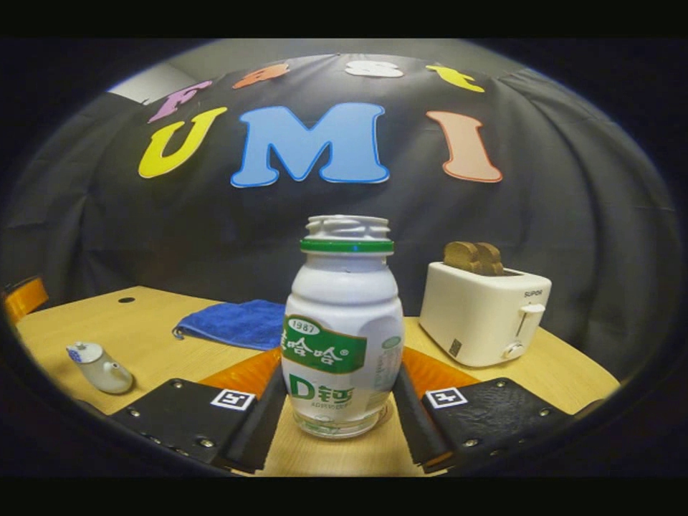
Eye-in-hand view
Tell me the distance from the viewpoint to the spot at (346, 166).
0.418 m.
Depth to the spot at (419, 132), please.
0.396 m.
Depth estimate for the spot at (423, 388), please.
0.080 m.
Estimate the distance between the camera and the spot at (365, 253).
0.087 m.
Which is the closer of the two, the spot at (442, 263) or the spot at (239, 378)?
The spot at (239, 378).
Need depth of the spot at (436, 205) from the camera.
0.425 m.
